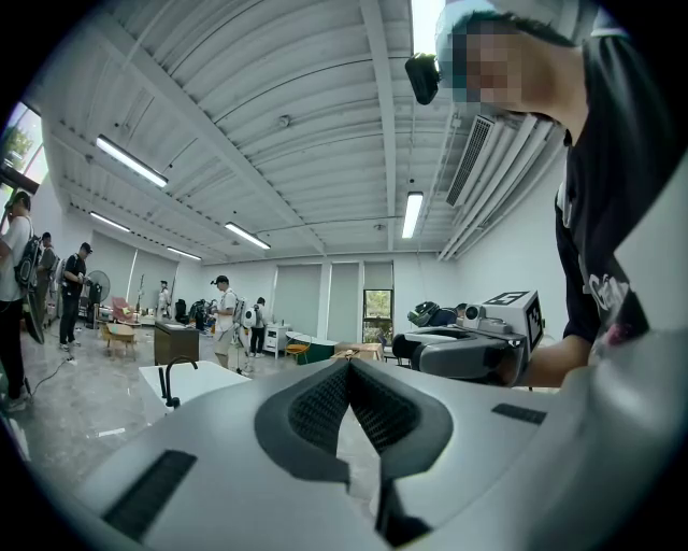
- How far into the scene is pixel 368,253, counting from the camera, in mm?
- 4125 mm
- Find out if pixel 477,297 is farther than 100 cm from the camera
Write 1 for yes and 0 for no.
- 1
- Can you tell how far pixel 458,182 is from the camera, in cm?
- 154.2 cm
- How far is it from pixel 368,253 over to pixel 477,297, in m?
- 2.662 m
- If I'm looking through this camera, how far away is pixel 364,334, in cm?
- 390.1 cm
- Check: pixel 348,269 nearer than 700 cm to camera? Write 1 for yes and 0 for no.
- 1
